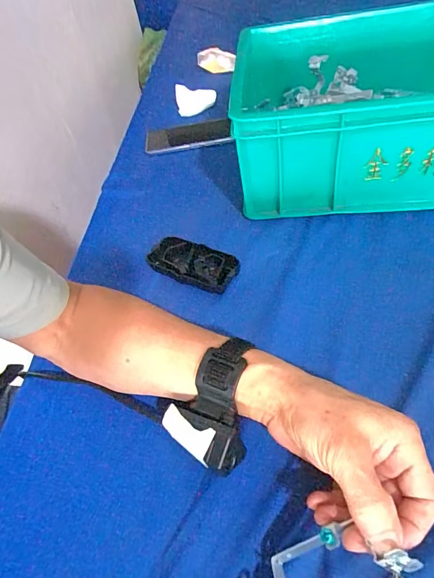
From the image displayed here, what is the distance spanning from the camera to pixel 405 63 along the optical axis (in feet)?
2.022

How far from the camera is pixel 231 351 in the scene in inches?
12.48

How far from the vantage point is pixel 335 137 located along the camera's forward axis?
43.9 cm

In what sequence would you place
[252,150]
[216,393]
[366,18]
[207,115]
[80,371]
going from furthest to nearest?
1. [207,115]
2. [366,18]
3. [252,150]
4. [80,371]
5. [216,393]

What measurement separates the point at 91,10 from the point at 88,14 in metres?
0.035

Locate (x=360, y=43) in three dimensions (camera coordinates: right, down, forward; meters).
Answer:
(0.221, -0.378, 0.606)

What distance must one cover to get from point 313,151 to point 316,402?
309 mm

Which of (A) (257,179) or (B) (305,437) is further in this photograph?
(A) (257,179)

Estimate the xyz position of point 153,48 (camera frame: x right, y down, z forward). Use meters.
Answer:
(-0.220, -0.837, 1.367)

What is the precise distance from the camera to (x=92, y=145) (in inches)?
46.31

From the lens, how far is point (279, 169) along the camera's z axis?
48.3cm

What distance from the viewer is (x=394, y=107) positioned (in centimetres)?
40.2

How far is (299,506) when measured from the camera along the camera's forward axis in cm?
30.2

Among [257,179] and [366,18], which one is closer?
[257,179]

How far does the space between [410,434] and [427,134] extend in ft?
1.089

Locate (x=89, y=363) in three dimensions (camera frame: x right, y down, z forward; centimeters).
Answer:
(-11.6, 6.9, 36.0)

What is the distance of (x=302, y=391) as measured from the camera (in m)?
0.276

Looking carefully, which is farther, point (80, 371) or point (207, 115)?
point (207, 115)

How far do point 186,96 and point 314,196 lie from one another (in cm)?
41.8

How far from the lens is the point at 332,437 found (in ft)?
0.808

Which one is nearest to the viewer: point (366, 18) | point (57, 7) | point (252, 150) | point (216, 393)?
point (216, 393)

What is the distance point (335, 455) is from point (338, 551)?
0.303 ft

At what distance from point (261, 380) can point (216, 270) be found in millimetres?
195
